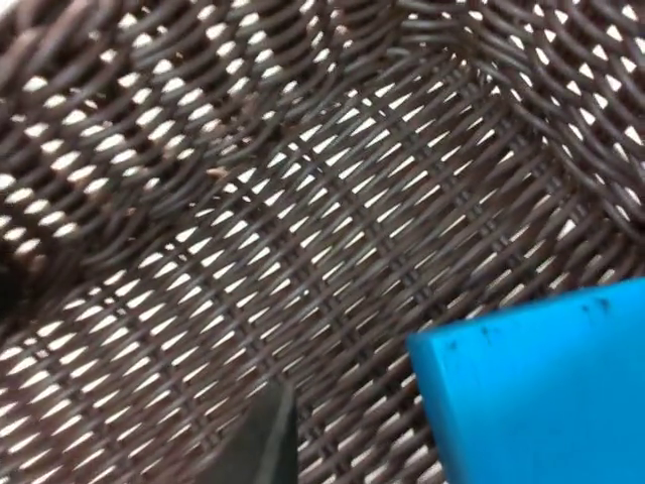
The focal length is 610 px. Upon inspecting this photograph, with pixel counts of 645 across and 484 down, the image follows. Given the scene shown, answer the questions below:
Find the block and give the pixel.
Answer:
(544, 393)

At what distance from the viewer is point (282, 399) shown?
108 millimetres
